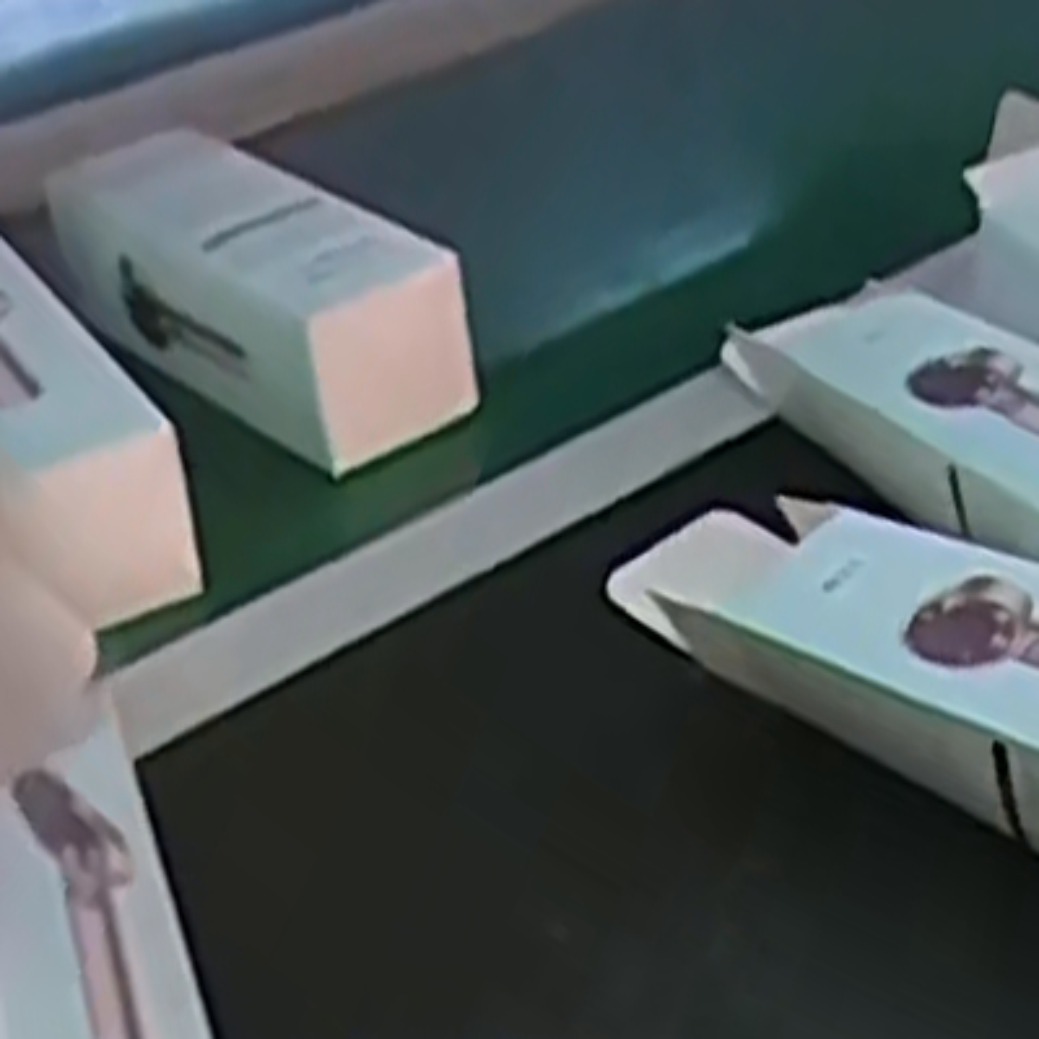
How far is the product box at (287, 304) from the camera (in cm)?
70.7
